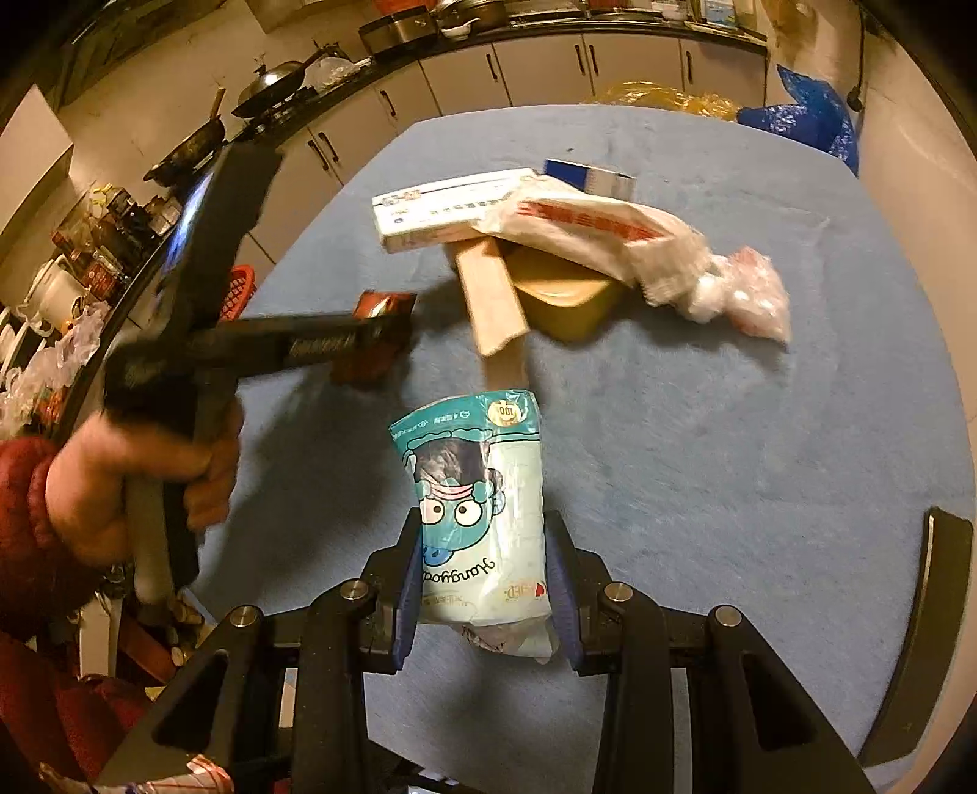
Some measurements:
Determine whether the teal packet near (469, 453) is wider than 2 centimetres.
Yes

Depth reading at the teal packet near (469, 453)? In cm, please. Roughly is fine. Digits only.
11

